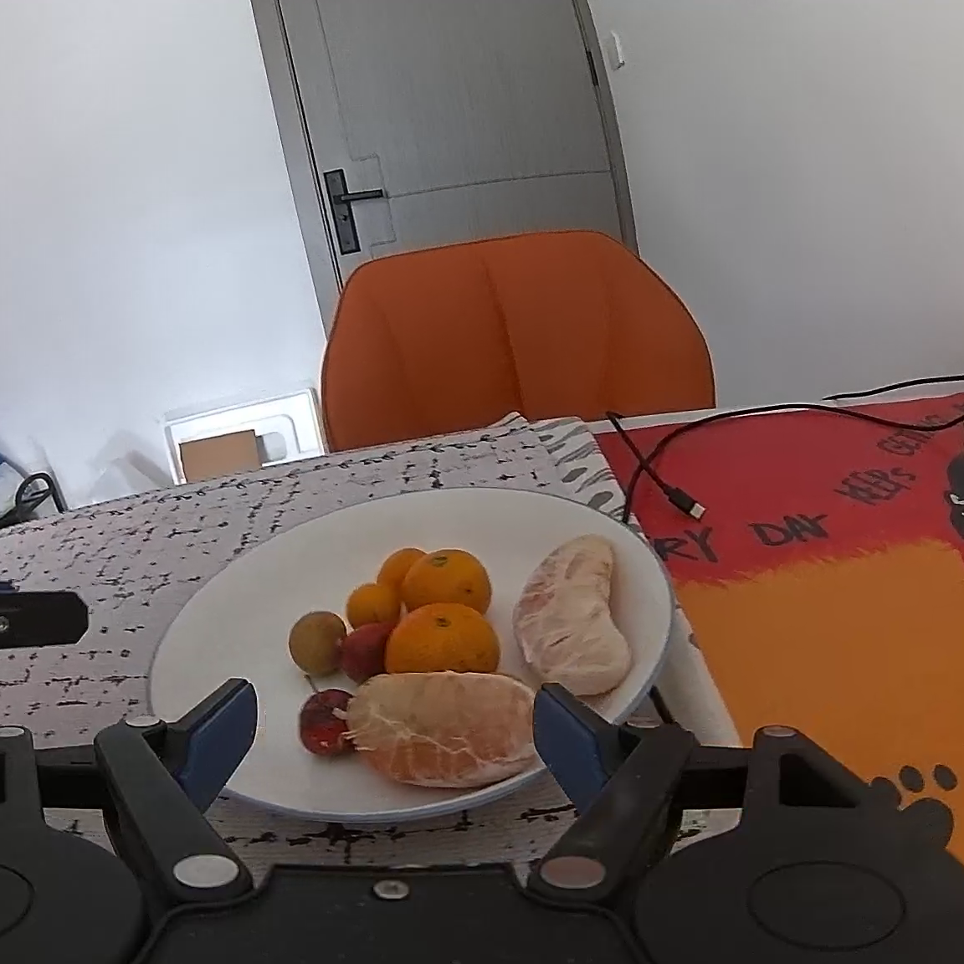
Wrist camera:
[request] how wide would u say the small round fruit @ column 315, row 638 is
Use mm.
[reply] Maybe 23 mm.
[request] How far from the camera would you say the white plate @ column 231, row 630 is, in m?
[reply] It's 0.27 m away.
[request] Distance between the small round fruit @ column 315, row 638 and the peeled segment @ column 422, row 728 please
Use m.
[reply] approx 0.08 m
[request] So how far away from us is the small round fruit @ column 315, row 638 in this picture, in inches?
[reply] That's 10 in.
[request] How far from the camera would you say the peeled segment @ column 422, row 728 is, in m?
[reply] Around 0.19 m.
